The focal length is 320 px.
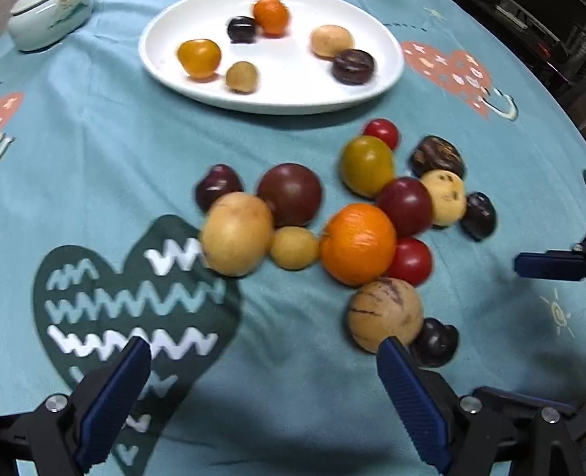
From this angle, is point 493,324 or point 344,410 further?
point 493,324

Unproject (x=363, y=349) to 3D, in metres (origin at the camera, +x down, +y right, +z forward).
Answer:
(0.064, 0.041, 0.171)

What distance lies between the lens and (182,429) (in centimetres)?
13.8

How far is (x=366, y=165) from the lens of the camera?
196mm

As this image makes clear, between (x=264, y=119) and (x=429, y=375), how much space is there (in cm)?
20.9

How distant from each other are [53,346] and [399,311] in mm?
201

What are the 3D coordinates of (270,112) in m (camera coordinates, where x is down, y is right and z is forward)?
(-0.092, -0.015, 0.219)

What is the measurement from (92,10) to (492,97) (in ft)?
1.887

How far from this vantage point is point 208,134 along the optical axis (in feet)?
0.728

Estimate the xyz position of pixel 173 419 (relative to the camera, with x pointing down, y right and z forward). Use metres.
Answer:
(0.098, -0.063, 0.140)

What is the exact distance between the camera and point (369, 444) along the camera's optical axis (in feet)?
0.481

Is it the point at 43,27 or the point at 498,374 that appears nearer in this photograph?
the point at 498,374

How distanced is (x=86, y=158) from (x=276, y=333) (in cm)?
19.2

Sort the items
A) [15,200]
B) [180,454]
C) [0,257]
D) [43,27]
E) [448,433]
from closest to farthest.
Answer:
[448,433]
[180,454]
[0,257]
[15,200]
[43,27]

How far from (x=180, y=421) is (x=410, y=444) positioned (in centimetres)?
13.4

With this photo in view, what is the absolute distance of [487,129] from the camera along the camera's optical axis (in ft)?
0.929

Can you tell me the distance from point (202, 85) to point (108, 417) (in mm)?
254

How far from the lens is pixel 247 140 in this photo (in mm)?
222

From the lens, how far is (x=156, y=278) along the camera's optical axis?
172 millimetres

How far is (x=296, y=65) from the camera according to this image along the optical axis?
0.270m

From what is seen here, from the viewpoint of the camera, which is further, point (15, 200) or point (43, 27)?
point (43, 27)

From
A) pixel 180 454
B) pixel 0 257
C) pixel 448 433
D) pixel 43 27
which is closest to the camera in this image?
pixel 448 433

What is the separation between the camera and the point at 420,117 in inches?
10.45
